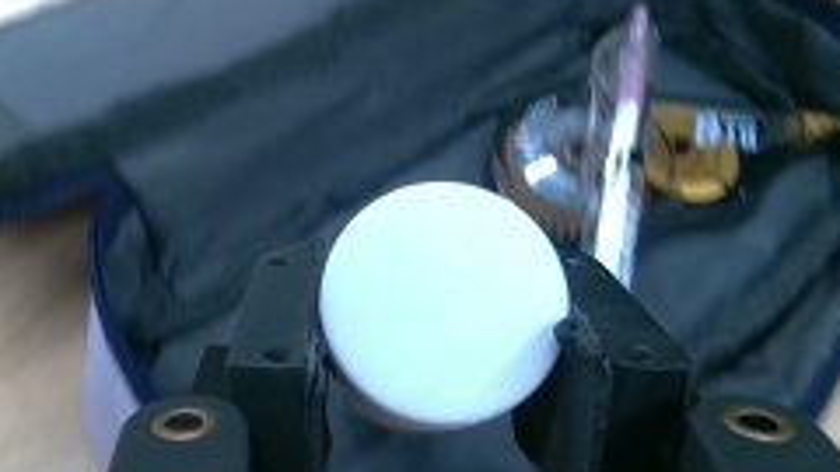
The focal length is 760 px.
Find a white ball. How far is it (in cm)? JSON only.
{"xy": [442, 281], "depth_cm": 9.2}
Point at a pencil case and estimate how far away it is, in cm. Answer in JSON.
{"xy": [302, 75], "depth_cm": 18.2}
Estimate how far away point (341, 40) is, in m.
0.183
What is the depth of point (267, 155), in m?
0.185
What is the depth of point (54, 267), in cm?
19.4
